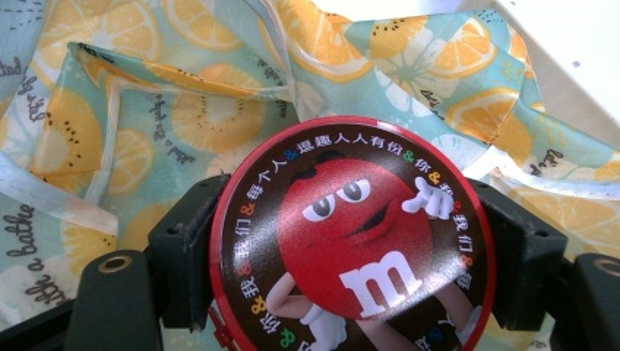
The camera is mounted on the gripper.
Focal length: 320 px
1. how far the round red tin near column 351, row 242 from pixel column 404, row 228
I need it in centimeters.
about 1.2 centimeters
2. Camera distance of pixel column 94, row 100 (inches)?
about 5.3 inches
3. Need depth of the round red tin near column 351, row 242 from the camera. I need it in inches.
about 2.5 inches
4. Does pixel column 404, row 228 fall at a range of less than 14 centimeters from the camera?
yes
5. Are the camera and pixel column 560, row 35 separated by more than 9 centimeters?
yes
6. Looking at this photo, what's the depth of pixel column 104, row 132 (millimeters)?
about 141 millimeters
